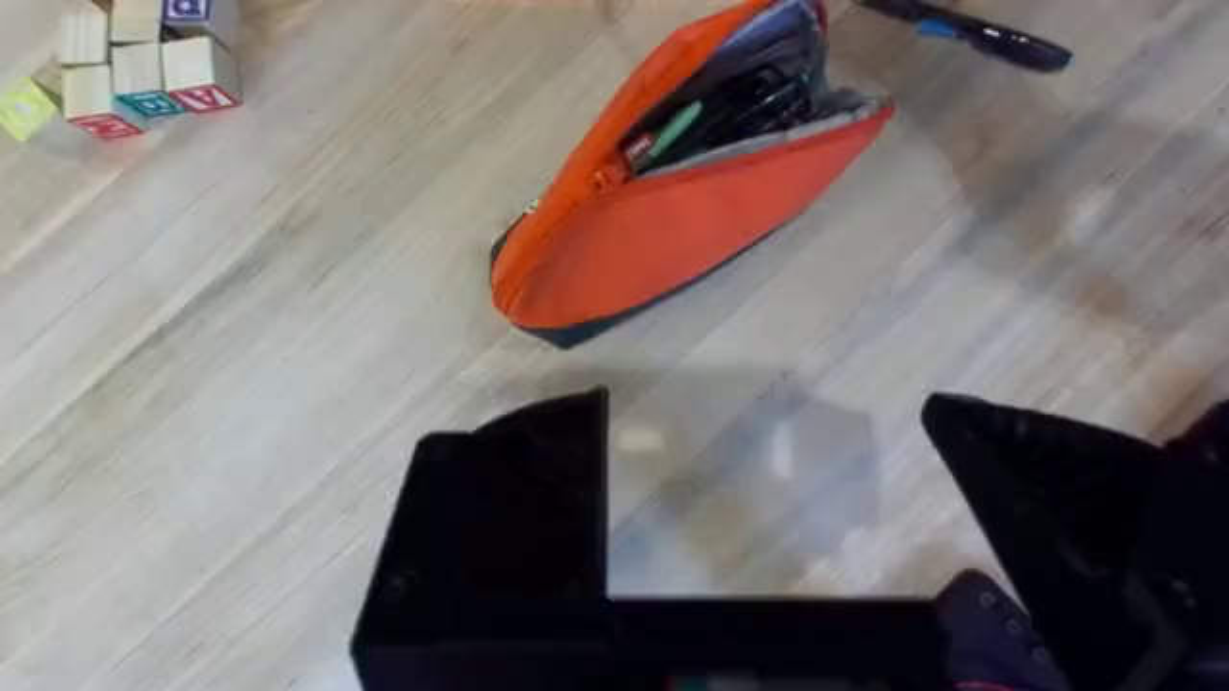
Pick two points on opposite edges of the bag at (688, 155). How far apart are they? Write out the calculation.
Physical size ≈ 21.8 cm
Edges: (491, 295), (827, 58)
Size in pixels = √((827 − 491)² + (295 − 58)²) = 411 px
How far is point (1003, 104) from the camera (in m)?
0.423
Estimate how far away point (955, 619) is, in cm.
38.7
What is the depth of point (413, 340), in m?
0.419
